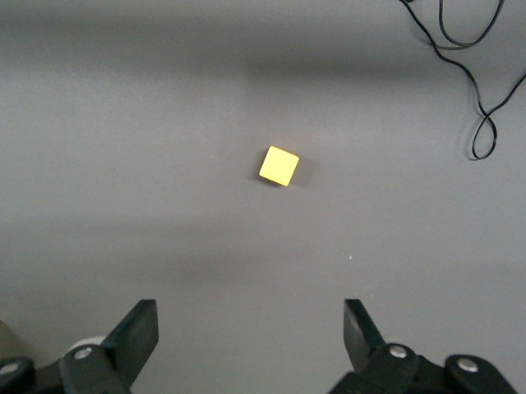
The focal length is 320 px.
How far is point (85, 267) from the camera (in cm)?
61.0
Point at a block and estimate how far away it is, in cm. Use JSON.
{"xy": [280, 163], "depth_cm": 51.1}
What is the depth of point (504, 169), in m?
0.545
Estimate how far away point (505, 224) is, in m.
0.561
